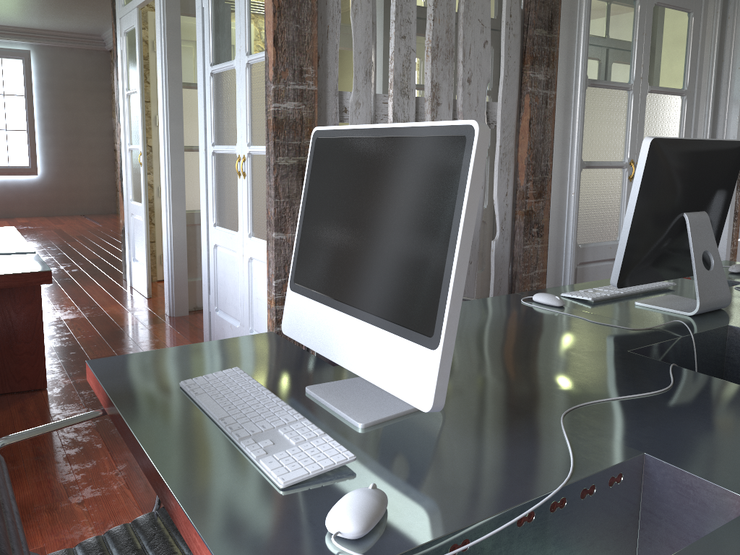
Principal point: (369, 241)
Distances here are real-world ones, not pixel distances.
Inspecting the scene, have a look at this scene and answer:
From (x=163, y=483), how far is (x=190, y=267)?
12.7 feet

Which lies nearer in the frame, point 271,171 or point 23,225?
point 271,171

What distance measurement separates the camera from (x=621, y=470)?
3.03 feet

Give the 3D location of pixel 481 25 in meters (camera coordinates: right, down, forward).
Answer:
(0.48, -0.94, 2.78)

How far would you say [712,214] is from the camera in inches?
73.8

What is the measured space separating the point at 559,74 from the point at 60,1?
7438mm

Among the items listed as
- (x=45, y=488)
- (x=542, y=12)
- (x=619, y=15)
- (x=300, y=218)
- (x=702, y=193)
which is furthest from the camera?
(x=619, y=15)

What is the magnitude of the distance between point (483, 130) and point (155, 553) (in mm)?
937

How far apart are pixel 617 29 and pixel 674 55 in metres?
0.53

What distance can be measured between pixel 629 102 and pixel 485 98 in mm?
1063

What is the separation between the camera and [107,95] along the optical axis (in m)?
11.0

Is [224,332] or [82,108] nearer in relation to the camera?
[224,332]

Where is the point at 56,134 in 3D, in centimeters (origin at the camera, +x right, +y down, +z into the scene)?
(-522, -179, 1064)

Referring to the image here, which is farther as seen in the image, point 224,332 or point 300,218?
point 224,332

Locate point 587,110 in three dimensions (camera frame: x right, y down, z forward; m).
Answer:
(1.11, -0.66, 3.25)

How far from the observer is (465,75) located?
2.76 meters

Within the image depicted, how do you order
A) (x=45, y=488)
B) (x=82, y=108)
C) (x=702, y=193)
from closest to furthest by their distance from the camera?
1. (x=702, y=193)
2. (x=45, y=488)
3. (x=82, y=108)

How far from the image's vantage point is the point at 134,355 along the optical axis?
137cm

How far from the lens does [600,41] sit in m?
3.24

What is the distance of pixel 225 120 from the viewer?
11.2 feet

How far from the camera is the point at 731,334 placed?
5.47ft

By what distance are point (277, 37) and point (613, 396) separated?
1633 millimetres

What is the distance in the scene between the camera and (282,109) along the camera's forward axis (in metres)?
2.26
